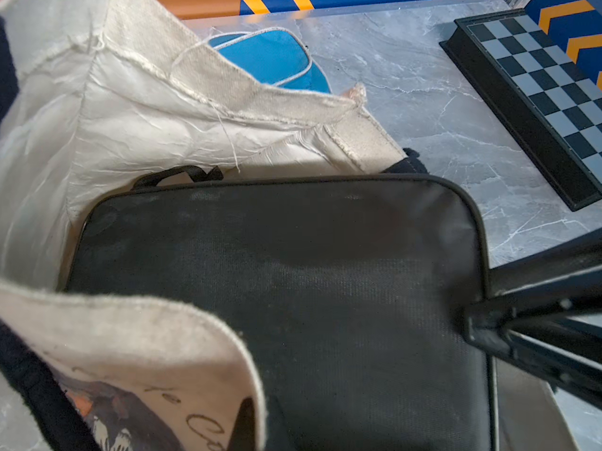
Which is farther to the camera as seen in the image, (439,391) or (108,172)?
(108,172)

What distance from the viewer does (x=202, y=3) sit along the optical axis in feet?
1.582

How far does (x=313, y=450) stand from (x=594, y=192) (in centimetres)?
50.8

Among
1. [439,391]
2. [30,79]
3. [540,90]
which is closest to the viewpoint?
[30,79]

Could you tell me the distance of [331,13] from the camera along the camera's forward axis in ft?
1.815

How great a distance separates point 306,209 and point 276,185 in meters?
0.022

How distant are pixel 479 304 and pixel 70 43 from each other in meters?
0.194

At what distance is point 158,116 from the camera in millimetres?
165

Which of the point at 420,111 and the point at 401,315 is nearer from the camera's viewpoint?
the point at 401,315

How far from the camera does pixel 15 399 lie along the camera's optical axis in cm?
22.8

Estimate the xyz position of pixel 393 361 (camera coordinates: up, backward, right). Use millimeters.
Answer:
(-58, -149, 41)

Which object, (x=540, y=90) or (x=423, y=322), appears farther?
(x=540, y=90)

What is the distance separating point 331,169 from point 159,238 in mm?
108

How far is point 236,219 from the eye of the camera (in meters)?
0.170

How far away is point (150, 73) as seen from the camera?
0.147 m

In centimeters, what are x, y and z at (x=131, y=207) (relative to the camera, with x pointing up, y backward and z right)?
(1.0, -17.4, -9.9)

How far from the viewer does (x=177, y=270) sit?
0.528 feet

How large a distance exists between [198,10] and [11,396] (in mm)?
520

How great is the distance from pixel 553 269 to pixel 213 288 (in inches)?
5.99

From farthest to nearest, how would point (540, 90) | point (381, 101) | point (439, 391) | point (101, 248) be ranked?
point (540, 90)
point (381, 101)
point (101, 248)
point (439, 391)

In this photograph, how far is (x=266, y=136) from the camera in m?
0.186

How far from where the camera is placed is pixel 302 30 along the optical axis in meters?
0.515

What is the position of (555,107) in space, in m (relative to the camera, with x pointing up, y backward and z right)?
(0.159, -0.513, 0.362)
